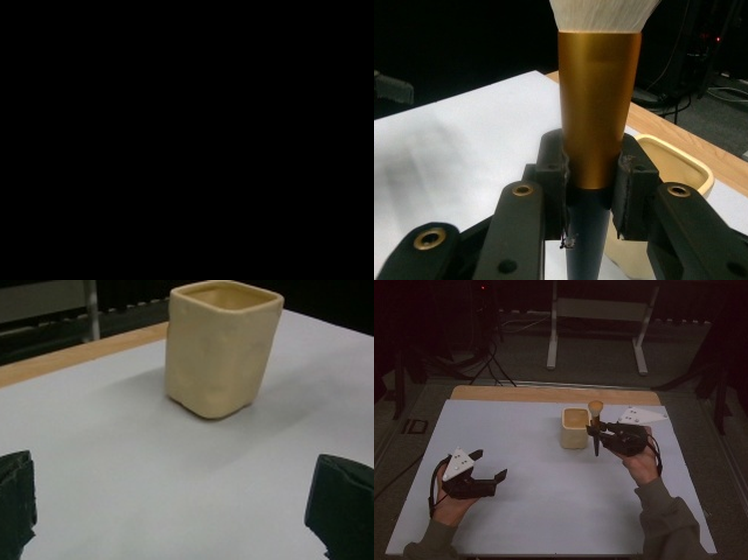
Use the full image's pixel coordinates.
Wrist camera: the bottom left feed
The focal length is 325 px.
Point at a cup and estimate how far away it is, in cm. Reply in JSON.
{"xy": [221, 347], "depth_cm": 27.6}
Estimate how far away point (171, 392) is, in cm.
34.8
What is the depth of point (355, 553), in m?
0.077
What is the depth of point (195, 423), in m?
0.332
